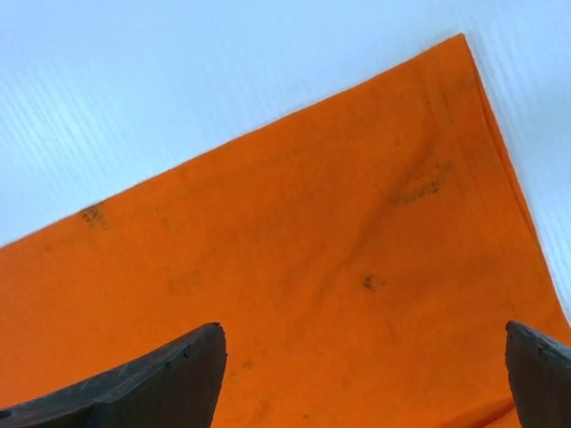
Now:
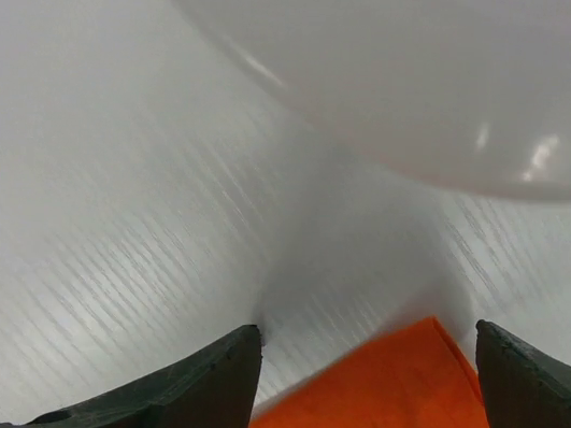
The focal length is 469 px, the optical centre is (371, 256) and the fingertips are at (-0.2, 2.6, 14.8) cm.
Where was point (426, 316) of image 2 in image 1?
[451, 37]
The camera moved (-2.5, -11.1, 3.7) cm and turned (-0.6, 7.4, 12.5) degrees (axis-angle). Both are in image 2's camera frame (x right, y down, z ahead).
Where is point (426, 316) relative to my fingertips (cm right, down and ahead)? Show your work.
Match in image 1: (451, 37)
Lens distortion: small
Corrected for the turn = (451, 37) rotated by (0.6, -7.4, -12.5) degrees = (341, 27)
Shift in y = 27 - 316 = -289 px
Pixels from centre = 27 - 256 = -229 px
Depth = (focal length * move down - pixels from centre * move ahead) / shift = (469 * (-11.1) - (-229) * 3.7) / (-289) = (-5205.9 - (-847.3)) / (-289) = -4358.6 / (-289) = 15.1 cm
Right of the camera = (x - centre x) * depth / focal length = (426 - 371) * 15.1 / 469 = 1.8 cm
Down from the camera = (y - centre y) * depth / focal length = (316 - 256) * 15.1 / 469 = 1.9 cm
Offset = (right, down, depth) - fingertips = (1.8, 1.9, 15.1) - (-0.2, 2.6, 14.8) = (2.0, -0.7, 0.3) cm
Between the fingers? maybe
